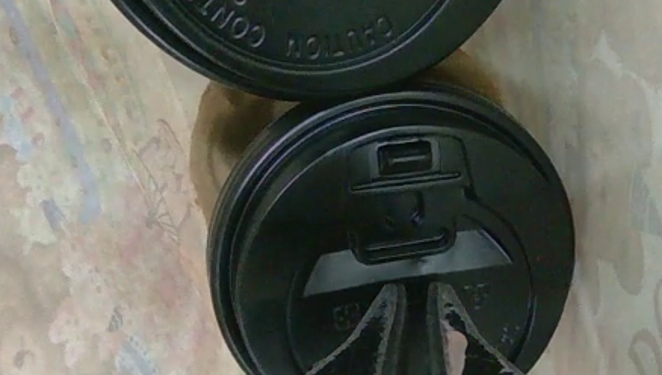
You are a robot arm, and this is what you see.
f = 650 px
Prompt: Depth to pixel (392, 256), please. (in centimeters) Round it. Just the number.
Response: 15

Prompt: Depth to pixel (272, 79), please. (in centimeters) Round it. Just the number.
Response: 14

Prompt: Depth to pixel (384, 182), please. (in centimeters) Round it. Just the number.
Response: 15

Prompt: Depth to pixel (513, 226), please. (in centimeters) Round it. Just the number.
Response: 16

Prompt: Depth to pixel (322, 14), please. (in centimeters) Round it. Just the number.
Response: 13

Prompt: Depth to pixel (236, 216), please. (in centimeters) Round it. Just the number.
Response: 15

